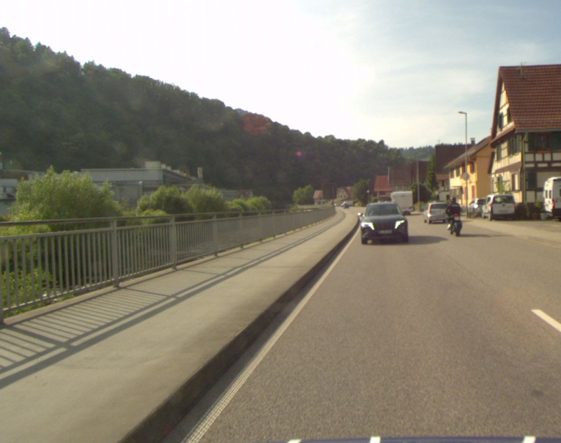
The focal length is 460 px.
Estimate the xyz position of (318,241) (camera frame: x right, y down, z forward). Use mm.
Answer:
(1757, 829, 18886)

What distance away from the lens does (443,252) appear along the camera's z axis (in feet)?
45.7

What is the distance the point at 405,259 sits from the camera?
1297cm

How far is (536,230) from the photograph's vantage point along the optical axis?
19.0 metres

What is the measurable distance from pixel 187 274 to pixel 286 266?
7.74 feet

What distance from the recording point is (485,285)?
834cm

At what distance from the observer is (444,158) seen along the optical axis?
69.3 m

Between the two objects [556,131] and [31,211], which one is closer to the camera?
[556,131]

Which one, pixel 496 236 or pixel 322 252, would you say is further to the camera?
pixel 496 236

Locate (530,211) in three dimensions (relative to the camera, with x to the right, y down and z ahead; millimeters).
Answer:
(16240, -616, 26844)

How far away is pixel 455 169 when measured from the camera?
2018 inches

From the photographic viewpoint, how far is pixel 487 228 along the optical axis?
22997mm

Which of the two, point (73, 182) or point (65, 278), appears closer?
point (65, 278)

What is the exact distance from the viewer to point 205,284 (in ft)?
30.8

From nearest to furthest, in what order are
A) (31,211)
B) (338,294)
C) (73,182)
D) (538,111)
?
(338,294)
(538,111)
(31,211)
(73,182)

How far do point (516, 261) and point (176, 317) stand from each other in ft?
28.6

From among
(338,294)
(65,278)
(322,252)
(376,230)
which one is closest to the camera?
(65,278)

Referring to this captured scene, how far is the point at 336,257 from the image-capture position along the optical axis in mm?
14642

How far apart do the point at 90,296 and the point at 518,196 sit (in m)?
27.9

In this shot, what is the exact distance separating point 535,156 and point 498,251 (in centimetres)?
1724

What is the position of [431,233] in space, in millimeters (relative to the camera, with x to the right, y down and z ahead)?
(7664, 640, 21819)

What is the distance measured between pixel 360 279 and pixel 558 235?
1085cm

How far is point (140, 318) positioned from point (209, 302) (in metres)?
1.19
